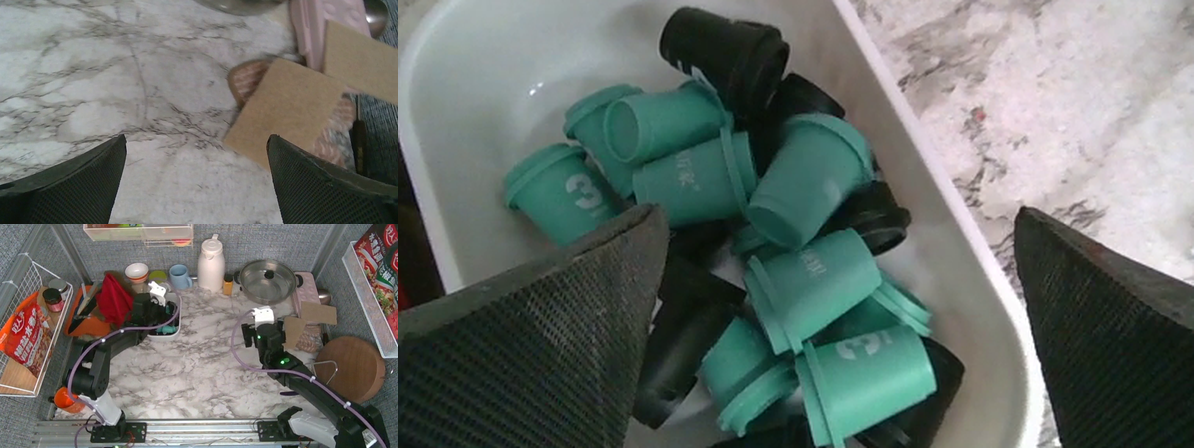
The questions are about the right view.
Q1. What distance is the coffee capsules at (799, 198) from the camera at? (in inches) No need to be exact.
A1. The depth of the coffee capsules at (799, 198) is 8in.

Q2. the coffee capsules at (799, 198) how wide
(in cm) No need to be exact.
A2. From the image, the width of the coffee capsules at (799, 198) is estimated at 3cm.

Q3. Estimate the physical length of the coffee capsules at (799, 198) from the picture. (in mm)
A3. The span of the coffee capsules at (799, 198) along its longest direction is 48mm.

